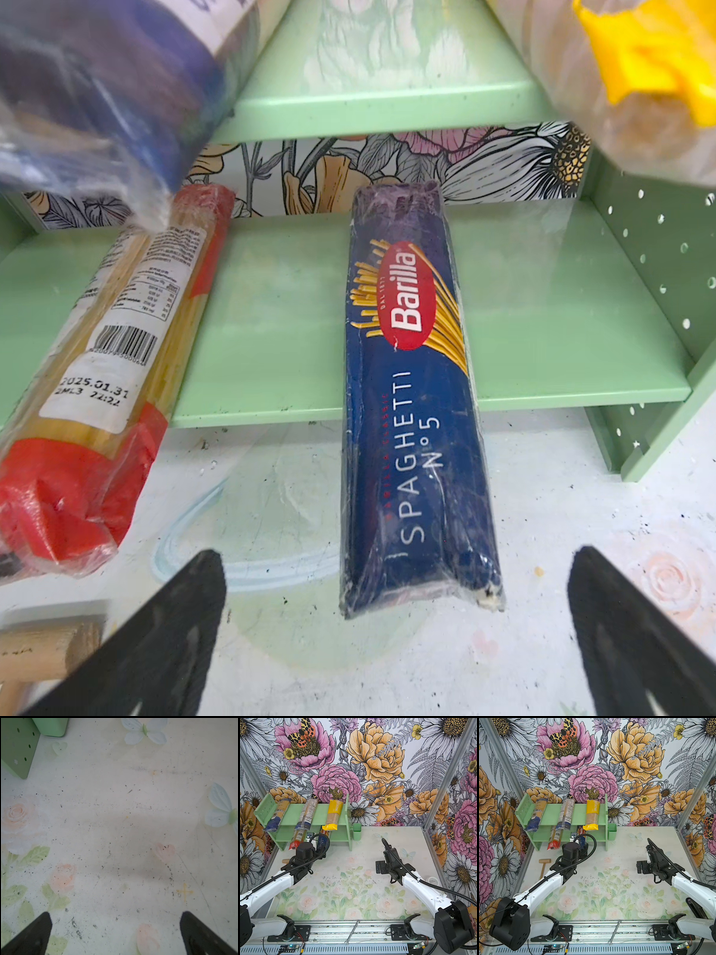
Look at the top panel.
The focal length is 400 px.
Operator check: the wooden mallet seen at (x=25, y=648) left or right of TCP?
left
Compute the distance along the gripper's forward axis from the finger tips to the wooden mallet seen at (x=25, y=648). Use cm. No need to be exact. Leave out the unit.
8
